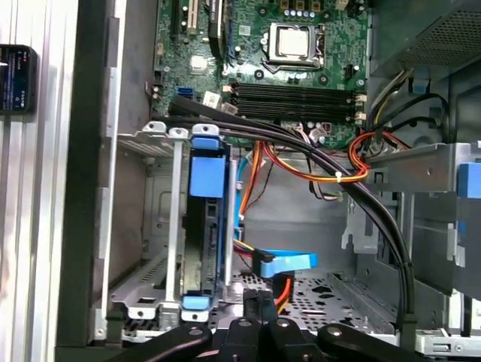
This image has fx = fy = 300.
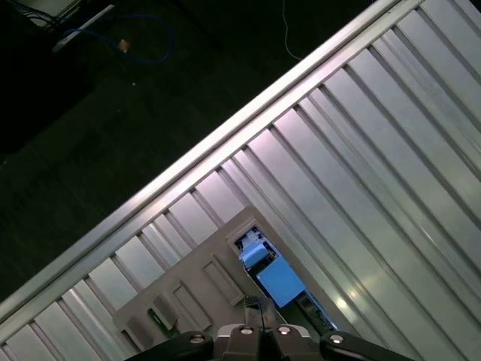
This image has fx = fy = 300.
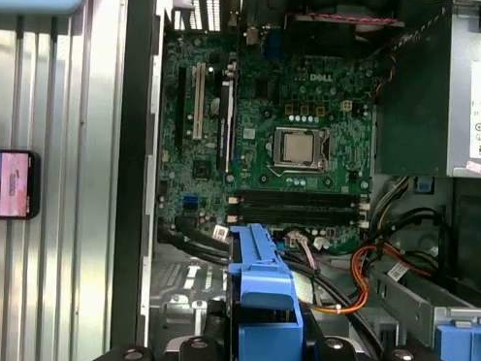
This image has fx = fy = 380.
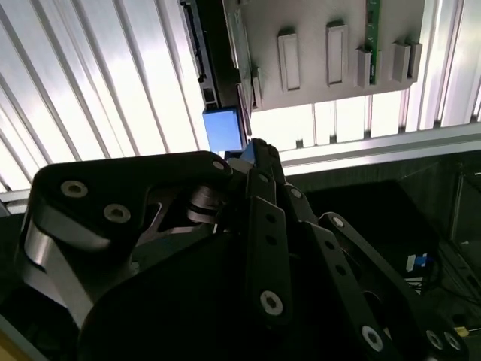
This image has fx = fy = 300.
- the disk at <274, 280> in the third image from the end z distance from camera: 0.189 metres
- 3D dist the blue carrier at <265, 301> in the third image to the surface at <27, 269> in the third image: 0.421 metres
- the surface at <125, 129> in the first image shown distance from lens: 0.267 metres
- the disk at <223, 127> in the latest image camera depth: 0.180 metres
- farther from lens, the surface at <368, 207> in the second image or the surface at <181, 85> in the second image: the surface at <181, 85> in the second image
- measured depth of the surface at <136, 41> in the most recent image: 0.302 metres
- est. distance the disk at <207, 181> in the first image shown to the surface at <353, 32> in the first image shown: 0.276 metres
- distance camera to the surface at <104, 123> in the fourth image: 0.352 metres
